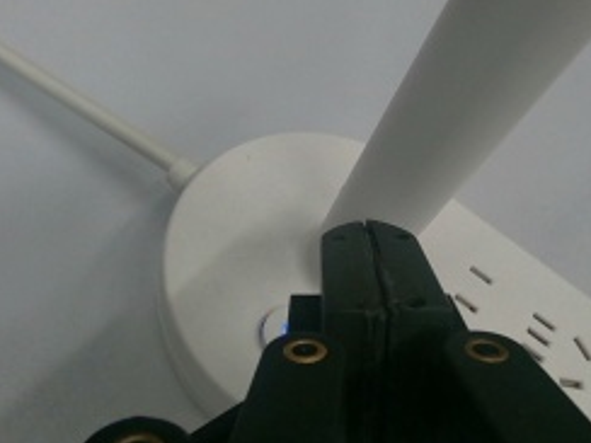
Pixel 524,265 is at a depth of 0.170 meters.
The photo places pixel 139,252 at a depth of 0.172 meters.
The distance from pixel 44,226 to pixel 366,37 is 0.172 meters.
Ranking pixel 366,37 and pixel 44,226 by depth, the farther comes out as pixel 366,37.
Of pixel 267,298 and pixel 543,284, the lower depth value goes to pixel 267,298.
